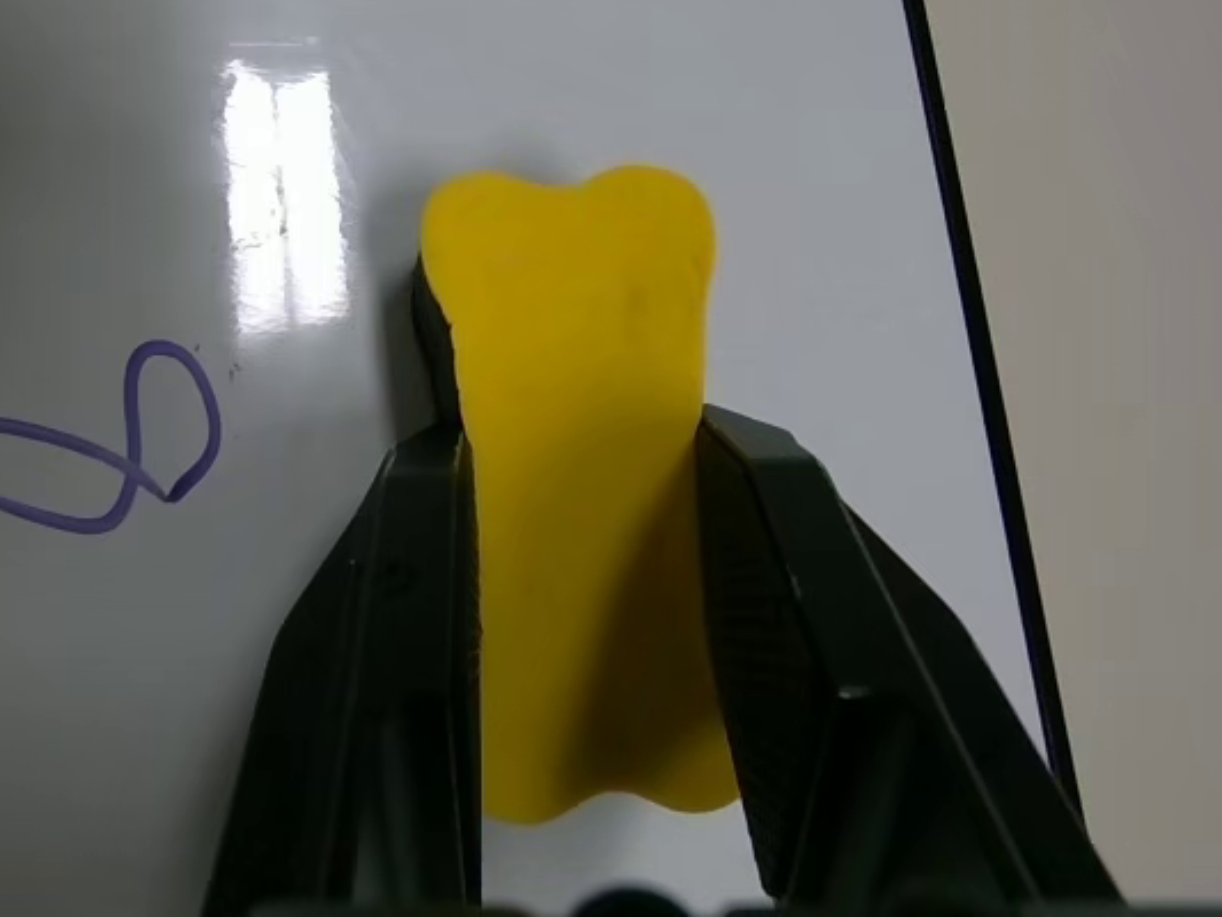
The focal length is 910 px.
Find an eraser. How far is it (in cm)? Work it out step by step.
Pixel: (576, 482)
Edges: (565, 187), (595, 796)
Apparent size = √((595 - 565)² + (796 - 187)²) = 610 px
True size ≈ 6.3 cm
Distance = focal length × true size / apparent size = 910 × 6.3 / 610 = 9.4 cm
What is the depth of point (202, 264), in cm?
10.6
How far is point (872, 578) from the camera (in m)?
0.07
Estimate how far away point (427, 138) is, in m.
0.12
